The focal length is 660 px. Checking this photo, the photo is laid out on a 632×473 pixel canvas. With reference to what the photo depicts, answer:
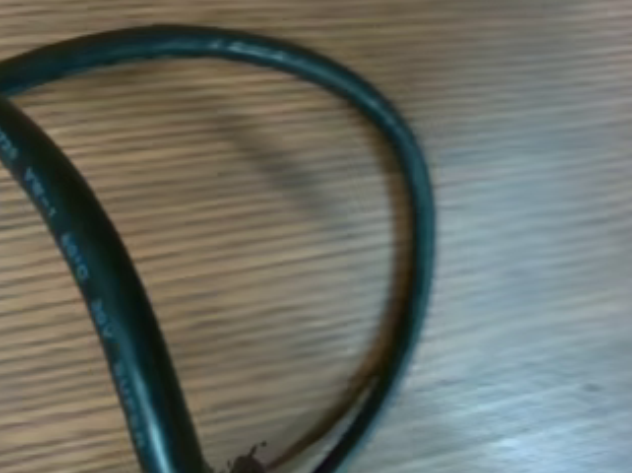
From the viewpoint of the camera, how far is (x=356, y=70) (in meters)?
0.139

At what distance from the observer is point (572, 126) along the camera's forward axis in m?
0.164

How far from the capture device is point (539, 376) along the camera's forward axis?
0.175m

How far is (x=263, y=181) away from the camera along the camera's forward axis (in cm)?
13.5

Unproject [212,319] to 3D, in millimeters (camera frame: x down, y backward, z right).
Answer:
(17, -137, -22)

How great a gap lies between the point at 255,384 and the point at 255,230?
0.034 m

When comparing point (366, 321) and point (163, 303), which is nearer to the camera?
point (163, 303)

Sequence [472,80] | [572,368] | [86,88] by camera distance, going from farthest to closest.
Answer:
[572,368] → [472,80] → [86,88]

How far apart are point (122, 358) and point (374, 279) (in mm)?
97

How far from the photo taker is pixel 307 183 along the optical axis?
14.0 centimetres

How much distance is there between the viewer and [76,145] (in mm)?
119

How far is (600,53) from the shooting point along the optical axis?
0.163m

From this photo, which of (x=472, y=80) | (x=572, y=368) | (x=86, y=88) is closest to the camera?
(x=86, y=88)

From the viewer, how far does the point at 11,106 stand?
0.067 metres

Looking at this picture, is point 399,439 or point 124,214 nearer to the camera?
point 124,214

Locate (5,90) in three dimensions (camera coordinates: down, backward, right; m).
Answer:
(-0.026, -0.108, -0.054)

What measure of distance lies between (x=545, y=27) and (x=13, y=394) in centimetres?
13.9

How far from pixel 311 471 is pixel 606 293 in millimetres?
88

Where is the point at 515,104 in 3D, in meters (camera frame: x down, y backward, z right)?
(-0.030, -0.156, 0.044)

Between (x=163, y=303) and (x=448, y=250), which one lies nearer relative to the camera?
(x=163, y=303)

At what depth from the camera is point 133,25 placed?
120mm
